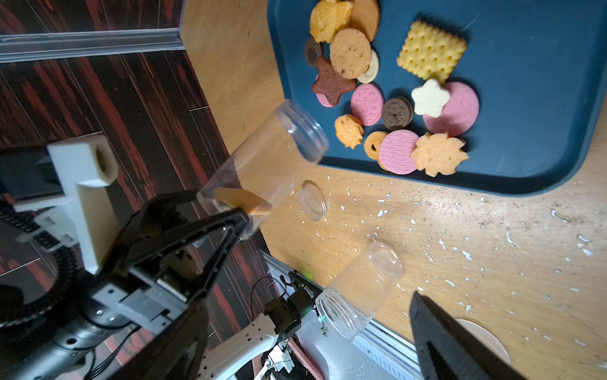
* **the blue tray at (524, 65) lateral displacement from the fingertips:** 14.5 cm right
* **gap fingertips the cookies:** 19.3 cm
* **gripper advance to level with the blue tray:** 10.1 cm
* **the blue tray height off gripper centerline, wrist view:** 9.3 cm up
